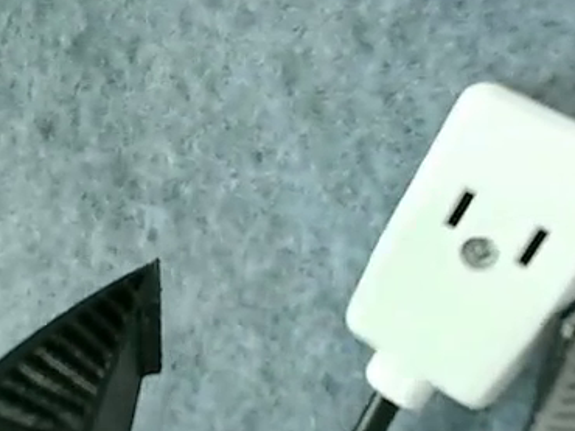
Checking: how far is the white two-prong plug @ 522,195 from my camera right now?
109mm

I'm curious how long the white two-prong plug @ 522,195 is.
55mm

